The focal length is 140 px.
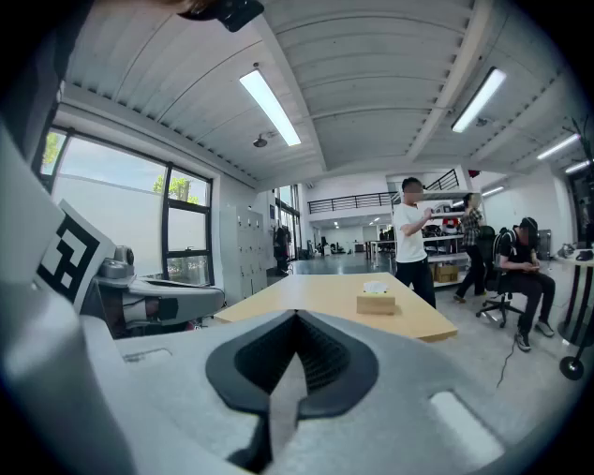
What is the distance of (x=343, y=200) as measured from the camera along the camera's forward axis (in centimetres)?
481.2

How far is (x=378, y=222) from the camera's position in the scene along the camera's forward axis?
4831mm

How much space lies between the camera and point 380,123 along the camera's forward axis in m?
1.672

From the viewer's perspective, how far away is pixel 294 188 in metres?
5.228

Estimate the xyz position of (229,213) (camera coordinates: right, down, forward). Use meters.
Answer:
(-1.189, -0.428, 2.336)

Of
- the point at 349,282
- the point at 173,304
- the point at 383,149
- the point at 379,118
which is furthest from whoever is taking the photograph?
the point at 383,149

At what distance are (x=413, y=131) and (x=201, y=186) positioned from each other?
4000 millimetres

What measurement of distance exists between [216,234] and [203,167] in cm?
123.6

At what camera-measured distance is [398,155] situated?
247.4cm

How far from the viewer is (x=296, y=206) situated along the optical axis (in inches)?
206.12

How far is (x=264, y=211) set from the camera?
155.20 inches

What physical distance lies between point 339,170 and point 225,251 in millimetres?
2844

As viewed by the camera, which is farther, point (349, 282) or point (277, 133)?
point (277, 133)

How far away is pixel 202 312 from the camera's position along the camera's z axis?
0.421 feet

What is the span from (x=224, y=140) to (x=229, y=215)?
4.193 feet

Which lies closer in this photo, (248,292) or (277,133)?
(277,133)

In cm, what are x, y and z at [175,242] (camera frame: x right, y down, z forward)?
(-194.2, 7.2, 187.3)
